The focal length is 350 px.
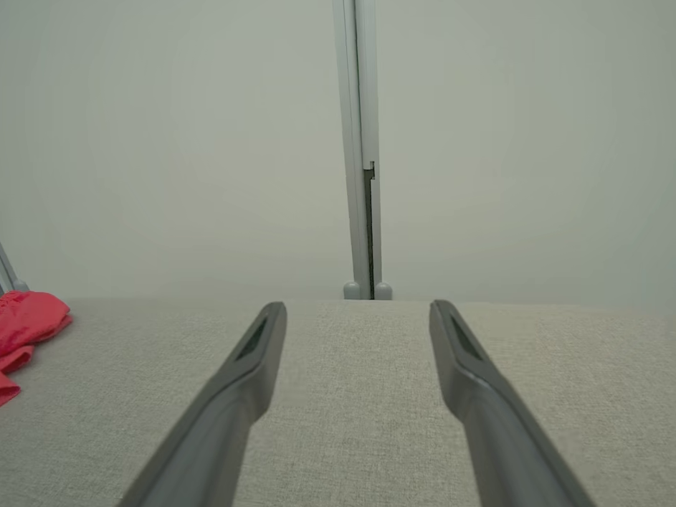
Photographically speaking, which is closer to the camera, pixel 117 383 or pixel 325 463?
pixel 325 463

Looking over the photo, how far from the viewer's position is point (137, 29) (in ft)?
2.199

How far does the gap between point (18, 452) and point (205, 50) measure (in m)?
0.668

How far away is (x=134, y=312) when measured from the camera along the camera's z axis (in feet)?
1.553

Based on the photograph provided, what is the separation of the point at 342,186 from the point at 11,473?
23.98 inches

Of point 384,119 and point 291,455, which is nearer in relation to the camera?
point 291,455

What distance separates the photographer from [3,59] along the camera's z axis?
0.740 m

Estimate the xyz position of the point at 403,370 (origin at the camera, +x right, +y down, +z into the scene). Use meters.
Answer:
(0.057, 0.103, 0.309)

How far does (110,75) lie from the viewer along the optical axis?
71.5cm

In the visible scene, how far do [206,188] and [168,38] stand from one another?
11.52 inches

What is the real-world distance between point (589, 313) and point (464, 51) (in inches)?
18.19

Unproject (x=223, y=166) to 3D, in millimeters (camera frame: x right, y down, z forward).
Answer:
(-241, -181, 751)

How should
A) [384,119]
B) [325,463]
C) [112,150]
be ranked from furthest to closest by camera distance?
[112,150], [384,119], [325,463]

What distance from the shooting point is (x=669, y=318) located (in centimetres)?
37.8

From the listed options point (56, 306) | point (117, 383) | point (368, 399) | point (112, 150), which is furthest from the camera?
point (112, 150)

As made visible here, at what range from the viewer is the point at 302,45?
0.632 meters

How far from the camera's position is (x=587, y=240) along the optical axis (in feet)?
2.195

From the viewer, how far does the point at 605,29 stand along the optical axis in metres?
0.535

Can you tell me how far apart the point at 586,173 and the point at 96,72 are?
977 mm

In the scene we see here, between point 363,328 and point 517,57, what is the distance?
0.530m

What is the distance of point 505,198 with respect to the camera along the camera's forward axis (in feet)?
2.195

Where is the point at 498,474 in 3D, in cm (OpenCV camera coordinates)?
(2.8, 3.8, 6.0)
